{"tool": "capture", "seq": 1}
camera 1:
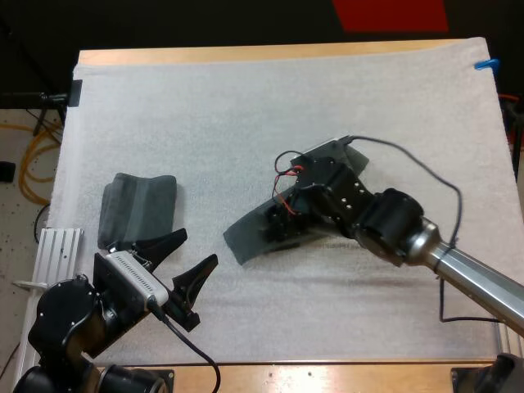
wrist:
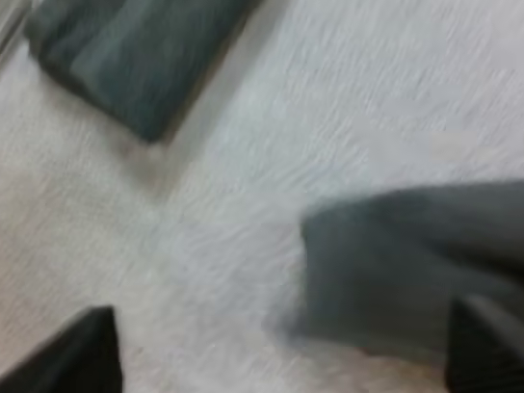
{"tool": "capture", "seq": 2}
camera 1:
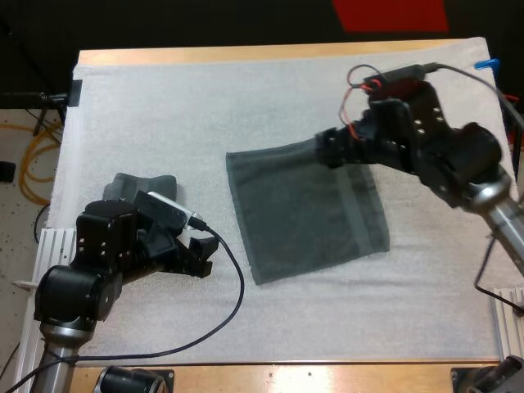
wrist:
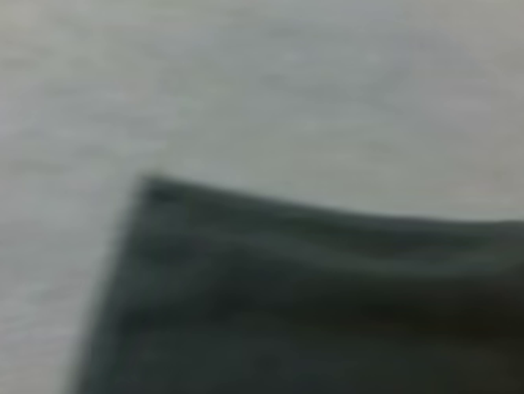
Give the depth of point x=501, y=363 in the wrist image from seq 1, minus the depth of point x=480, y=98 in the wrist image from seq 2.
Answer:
-35.6 cm
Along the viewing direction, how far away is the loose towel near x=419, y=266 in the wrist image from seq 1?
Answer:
29.1 cm
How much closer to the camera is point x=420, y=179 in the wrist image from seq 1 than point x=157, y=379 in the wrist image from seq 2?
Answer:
12.0 cm
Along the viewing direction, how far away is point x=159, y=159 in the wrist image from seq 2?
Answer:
47.1 cm
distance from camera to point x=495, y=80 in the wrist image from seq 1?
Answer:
30.4 cm
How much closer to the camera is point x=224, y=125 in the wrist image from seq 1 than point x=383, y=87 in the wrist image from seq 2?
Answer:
10.4 cm
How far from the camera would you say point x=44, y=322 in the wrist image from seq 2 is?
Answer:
44.9 cm
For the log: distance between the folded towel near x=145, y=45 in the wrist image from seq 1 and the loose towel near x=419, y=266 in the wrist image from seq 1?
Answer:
19.8 cm
